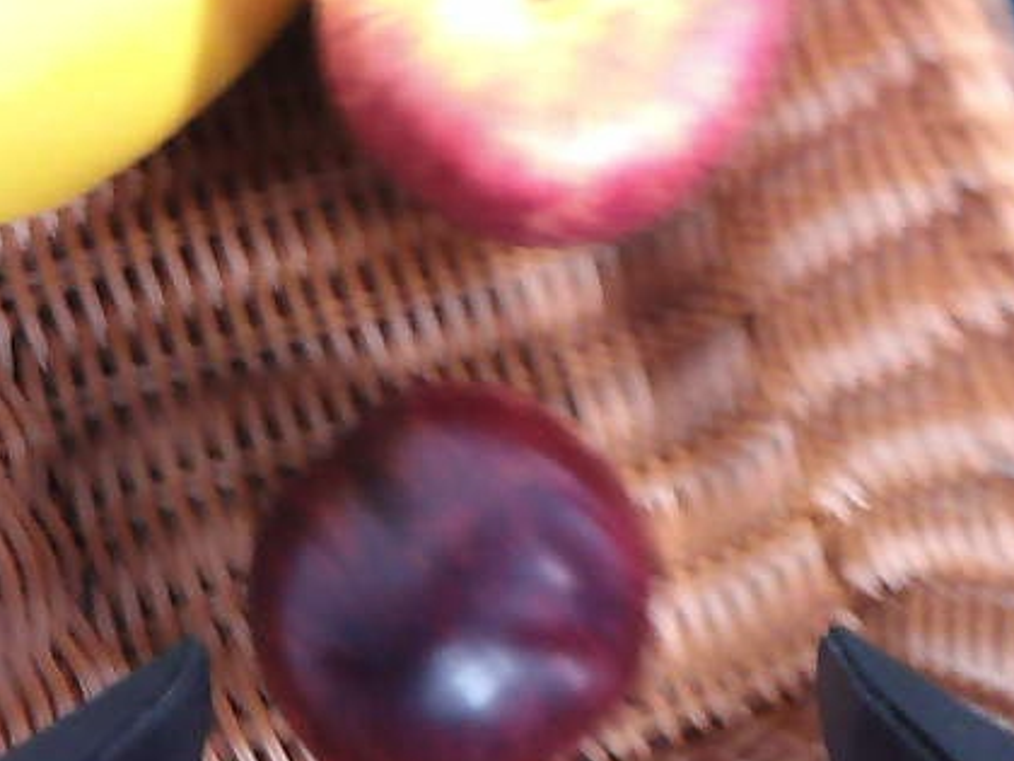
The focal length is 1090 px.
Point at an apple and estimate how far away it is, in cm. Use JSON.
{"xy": [554, 18], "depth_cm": 14.3}
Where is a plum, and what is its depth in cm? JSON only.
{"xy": [455, 590], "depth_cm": 13.7}
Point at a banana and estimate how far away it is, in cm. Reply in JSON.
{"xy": [44, 39], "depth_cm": 14.6}
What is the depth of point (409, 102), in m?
0.15
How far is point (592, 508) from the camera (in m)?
0.14
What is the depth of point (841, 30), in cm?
17.6
